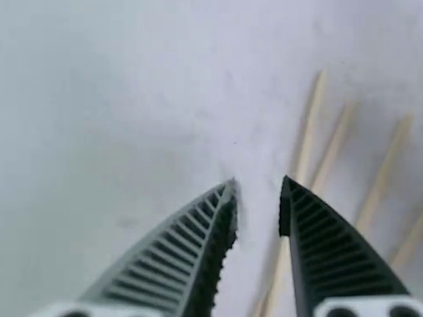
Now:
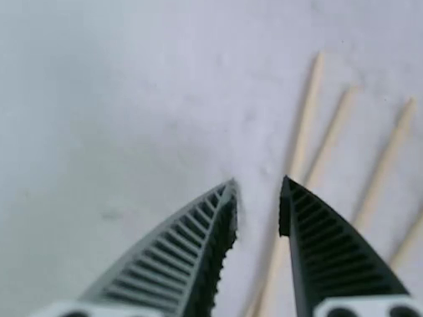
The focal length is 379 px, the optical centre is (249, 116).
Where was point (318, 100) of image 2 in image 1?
[320, 115]
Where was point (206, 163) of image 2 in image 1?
[216, 173]
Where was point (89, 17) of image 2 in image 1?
[107, 36]
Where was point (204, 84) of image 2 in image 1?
[214, 99]
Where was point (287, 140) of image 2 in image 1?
[292, 152]
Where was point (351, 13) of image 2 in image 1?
[350, 36]
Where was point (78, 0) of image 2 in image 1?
[96, 20]
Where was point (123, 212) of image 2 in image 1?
[137, 219]
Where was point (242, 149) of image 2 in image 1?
[250, 160]
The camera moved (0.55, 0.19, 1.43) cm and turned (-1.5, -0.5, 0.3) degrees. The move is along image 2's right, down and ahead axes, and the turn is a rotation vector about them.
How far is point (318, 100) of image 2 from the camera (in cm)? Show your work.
Same point in image 1: (320, 115)
Lens distortion: small
Without the rotation = (320, 115) rotated by (1.5, 0.5, -0.3) degrees = (323, 105)
Disparity in x = 323 - 318 = 5 px, too small to triangulate
Depth by eye: about 18.2 cm
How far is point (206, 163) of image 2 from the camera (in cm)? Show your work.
Same point in image 1: (216, 173)
Lens distortion: small
Without the rotation = (216, 173) rotated by (1.5, 0.5, -0.3) degrees = (220, 163)
Disparity in x = 220 - 206 = 14 px
Pixels from centre = 220 - 249 = -29 px
Depth = (focal length * move right - pixels from centre * move ahead) / disparity = (379 * 0.55 - (-29) * 1.43) / 14 = (208.45 - (-41.47)) / 14 = 249.92 / 14 = 17.9 cm
